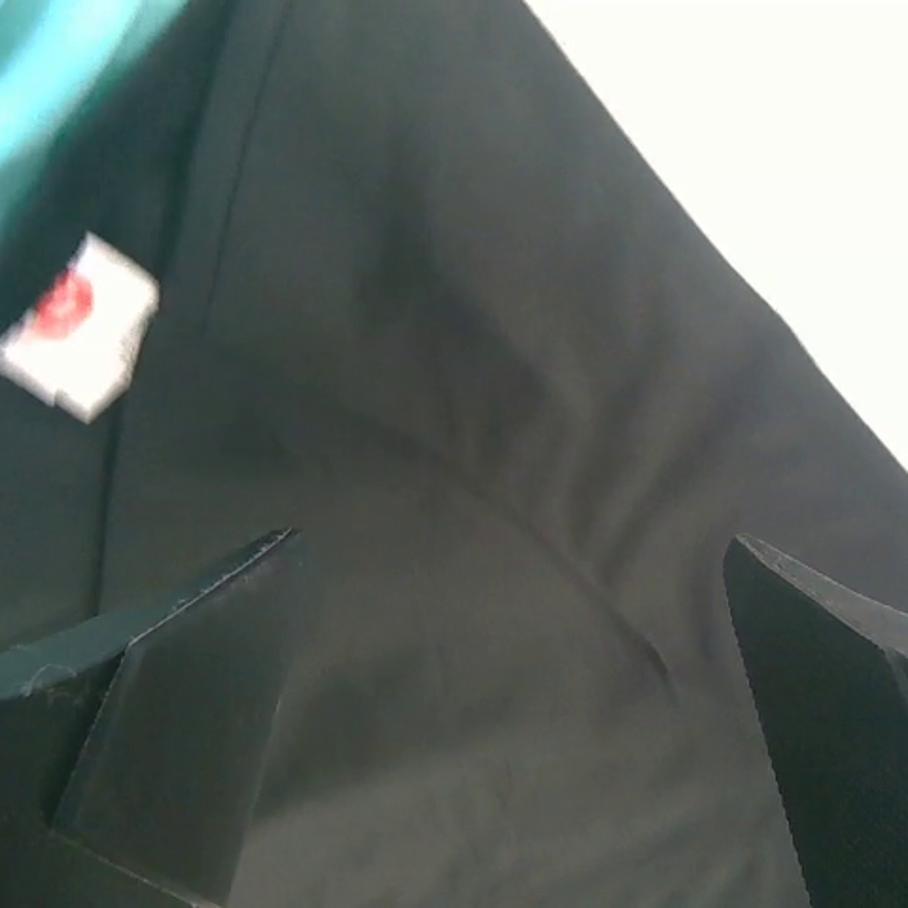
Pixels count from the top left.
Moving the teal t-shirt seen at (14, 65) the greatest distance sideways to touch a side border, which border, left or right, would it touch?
right
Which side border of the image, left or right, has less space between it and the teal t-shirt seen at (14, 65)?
left
